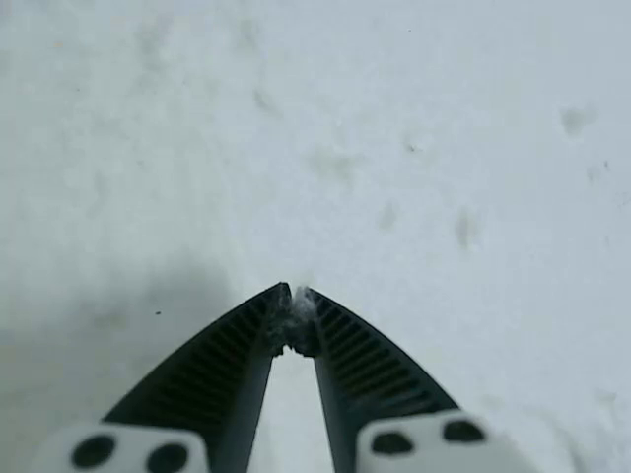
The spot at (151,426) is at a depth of 8.0 cm.
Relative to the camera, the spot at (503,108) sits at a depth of 17.9 cm.
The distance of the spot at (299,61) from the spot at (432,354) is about 10.8 cm.
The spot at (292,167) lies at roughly 14.5 cm from the camera.
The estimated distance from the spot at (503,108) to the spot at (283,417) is 14.1 cm.
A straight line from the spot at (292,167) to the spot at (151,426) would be 8.8 cm long.
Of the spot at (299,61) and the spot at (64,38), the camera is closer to the spot at (64,38).
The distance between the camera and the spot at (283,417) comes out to 13.2 cm.
